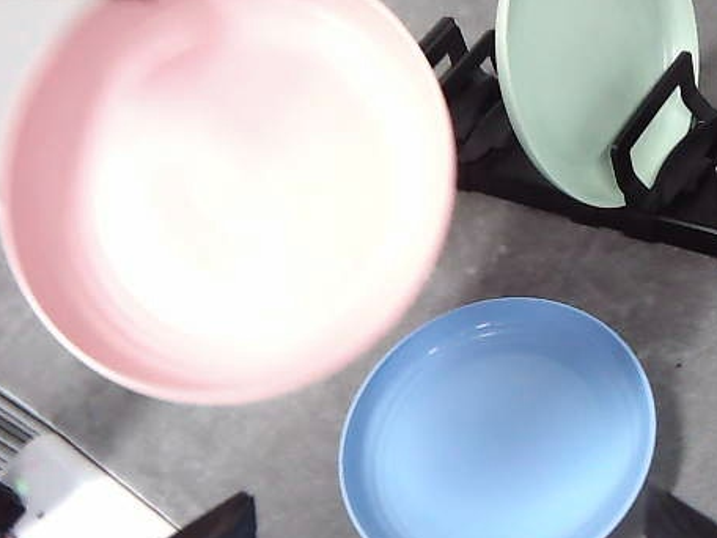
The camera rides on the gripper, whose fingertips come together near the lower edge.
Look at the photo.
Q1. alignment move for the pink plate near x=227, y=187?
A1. left 4.1 in / up 0.8 in

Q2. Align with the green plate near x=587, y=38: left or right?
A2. right

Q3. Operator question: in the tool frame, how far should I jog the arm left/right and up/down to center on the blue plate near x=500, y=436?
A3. right 1.3 in / down 5.7 in

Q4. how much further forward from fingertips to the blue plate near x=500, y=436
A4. 11.5 in

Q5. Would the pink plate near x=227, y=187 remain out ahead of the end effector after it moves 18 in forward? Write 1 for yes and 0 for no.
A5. 0

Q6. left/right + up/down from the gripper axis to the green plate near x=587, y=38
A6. right 3.7 in / up 3.6 in

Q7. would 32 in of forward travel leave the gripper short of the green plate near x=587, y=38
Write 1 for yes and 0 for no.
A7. 0

